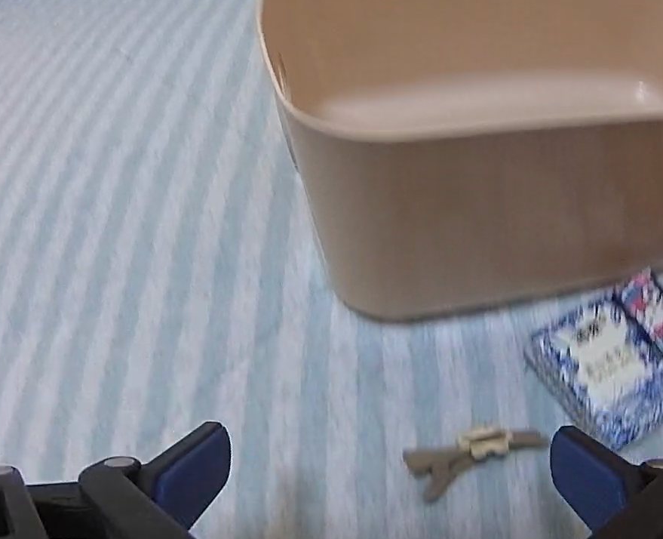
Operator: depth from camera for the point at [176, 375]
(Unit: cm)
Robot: ~24.9 cm.
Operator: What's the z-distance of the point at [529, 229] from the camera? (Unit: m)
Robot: ~0.210 m.
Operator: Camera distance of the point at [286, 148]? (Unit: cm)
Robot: ~33.6 cm.
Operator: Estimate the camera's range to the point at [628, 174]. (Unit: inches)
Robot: ~7.5 in.
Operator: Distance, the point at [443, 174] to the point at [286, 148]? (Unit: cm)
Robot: ~17.4 cm.
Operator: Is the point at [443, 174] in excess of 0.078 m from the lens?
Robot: Yes.
